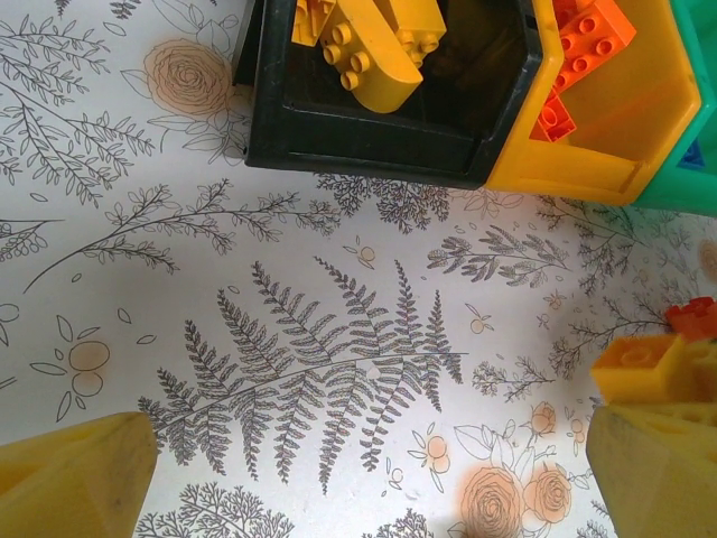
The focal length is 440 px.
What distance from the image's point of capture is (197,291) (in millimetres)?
181

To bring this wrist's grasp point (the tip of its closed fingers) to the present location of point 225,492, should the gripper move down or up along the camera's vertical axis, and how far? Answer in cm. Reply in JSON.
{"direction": "down", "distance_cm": 5.2}

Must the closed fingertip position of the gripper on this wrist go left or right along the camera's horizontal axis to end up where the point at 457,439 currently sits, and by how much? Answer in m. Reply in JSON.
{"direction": "right", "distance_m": 0.046}

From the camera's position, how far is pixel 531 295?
260 millimetres

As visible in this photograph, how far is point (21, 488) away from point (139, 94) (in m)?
0.173

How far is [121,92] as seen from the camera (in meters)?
0.186

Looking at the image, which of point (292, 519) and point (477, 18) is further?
point (477, 18)

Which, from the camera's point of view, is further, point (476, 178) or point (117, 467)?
point (476, 178)

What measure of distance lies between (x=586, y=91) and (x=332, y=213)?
209 millimetres

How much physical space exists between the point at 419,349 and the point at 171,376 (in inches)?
4.51

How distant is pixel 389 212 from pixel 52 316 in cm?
15.4

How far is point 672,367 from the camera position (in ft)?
0.643

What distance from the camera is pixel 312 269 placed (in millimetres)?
205

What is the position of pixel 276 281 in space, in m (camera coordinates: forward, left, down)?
(0.196, 0.039, 0.005)

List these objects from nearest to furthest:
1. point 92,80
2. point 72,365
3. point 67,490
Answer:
point 67,490
point 72,365
point 92,80

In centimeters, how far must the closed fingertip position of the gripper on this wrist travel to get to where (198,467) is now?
10.5

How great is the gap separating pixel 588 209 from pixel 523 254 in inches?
3.06

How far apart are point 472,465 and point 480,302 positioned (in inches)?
3.33

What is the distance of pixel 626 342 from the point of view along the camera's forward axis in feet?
0.727

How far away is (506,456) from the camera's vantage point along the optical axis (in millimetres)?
227

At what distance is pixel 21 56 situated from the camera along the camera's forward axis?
0.567 ft

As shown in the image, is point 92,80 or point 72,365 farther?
point 92,80

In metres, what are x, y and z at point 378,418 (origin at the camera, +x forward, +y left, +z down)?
(0.202, -0.007, 0.069)

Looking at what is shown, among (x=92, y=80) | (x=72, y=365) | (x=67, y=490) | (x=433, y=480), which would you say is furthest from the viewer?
(x=433, y=480)

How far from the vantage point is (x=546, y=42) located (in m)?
0.190

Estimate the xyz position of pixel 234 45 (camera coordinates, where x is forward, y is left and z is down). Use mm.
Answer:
(214, 63, -111)

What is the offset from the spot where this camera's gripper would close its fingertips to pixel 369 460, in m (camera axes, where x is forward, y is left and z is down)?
(0.101, -0.001, 0.051)
